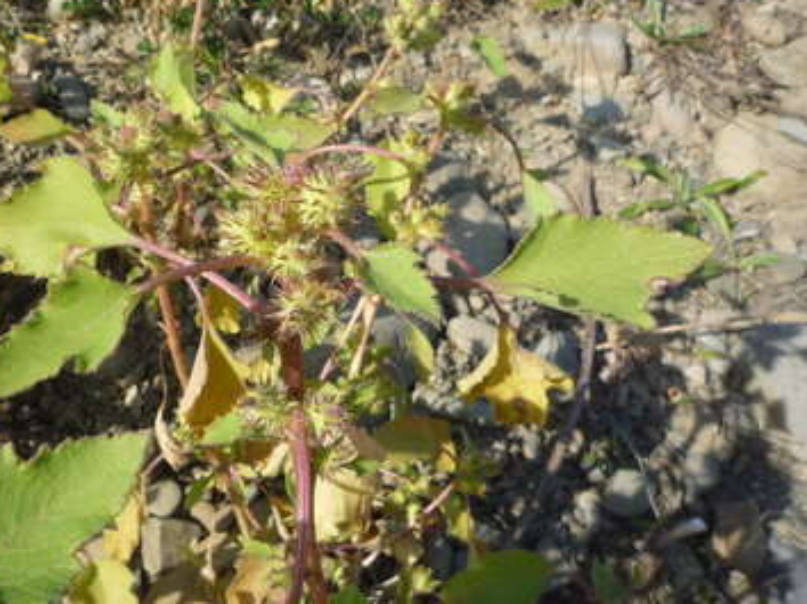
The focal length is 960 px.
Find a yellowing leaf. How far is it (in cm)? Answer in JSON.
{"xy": [514, 381], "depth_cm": 40.8}
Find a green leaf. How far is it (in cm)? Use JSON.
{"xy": [596, 265], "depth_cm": 34.4}
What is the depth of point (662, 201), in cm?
58.3
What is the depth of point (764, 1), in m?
0.678
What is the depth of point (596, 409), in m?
0.516
